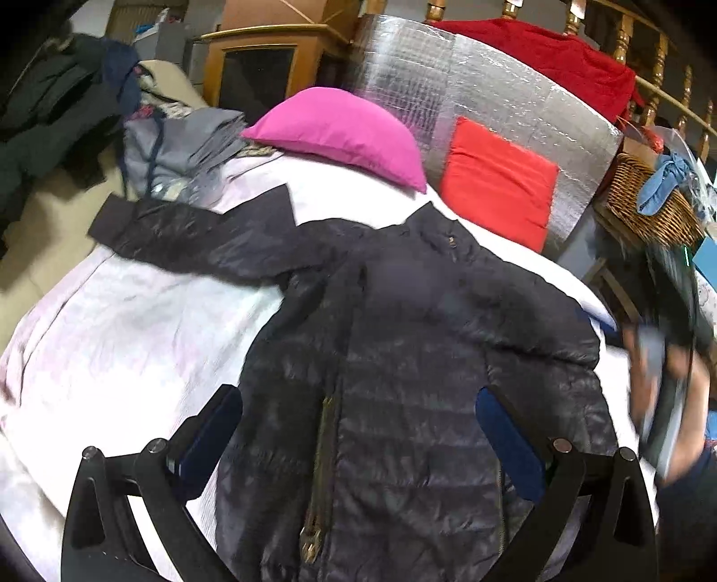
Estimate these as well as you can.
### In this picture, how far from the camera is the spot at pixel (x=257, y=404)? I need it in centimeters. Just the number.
20.3

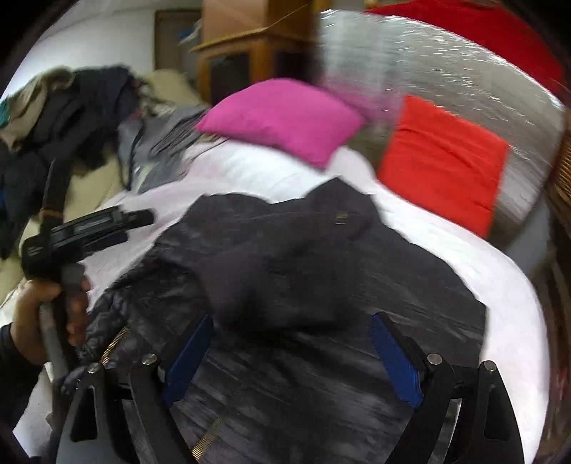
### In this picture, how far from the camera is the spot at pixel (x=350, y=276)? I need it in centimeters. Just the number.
26.8

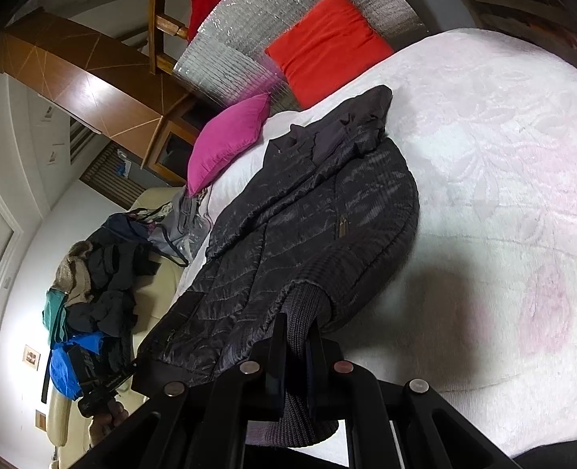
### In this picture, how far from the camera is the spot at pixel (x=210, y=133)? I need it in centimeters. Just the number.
83.3

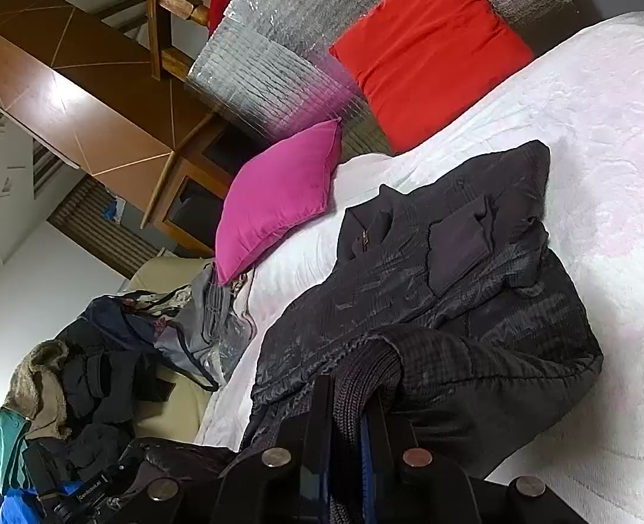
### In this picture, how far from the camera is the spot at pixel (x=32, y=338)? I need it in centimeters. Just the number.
308.0

